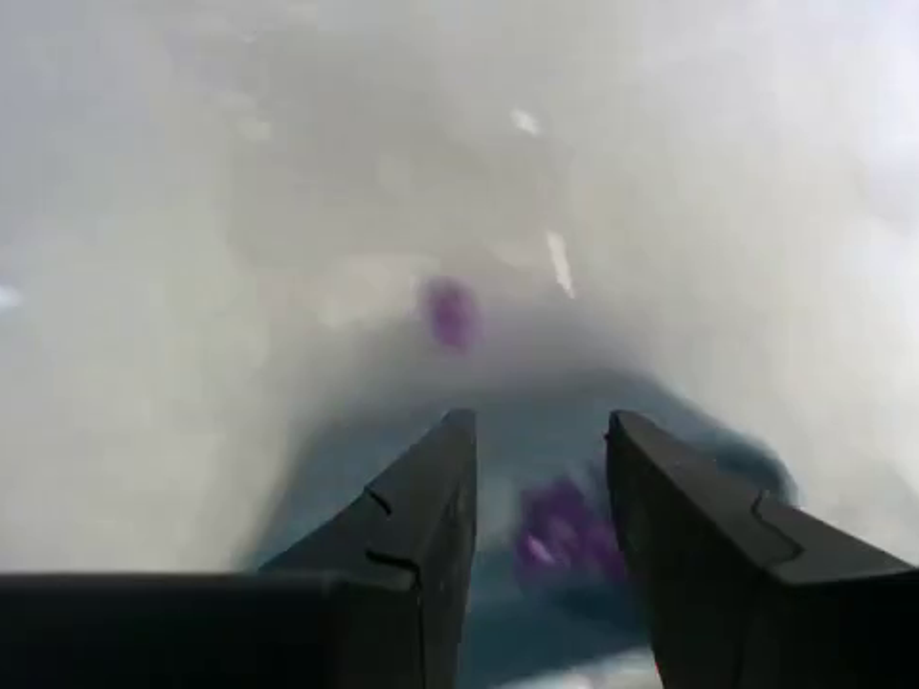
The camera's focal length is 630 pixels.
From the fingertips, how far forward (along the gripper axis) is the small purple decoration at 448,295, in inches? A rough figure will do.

4 inches forward.

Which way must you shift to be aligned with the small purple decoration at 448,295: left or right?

My answer: left.

